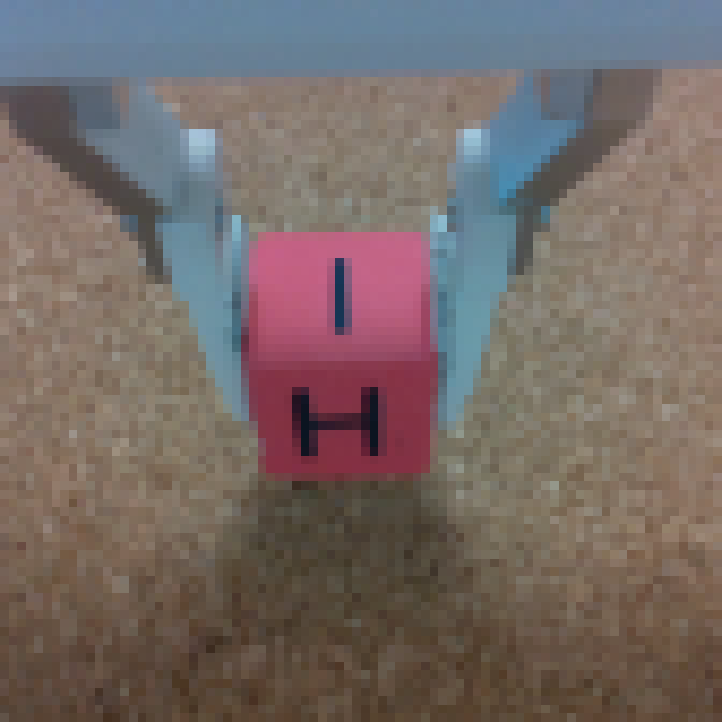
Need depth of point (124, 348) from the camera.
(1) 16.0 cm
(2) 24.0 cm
(2) 24.0 cm
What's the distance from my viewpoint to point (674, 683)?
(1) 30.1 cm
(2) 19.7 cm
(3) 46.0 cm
(2) 19.7 cm
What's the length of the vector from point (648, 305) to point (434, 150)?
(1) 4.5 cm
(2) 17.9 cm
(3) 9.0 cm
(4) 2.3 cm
(3) 9.0 cm
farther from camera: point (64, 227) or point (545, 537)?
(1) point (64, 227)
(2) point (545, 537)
(1) point (64, 227)
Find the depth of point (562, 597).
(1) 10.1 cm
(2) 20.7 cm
(2) 20.7 cm
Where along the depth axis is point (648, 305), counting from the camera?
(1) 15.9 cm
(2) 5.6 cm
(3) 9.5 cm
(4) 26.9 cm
(4) 26.9 cm
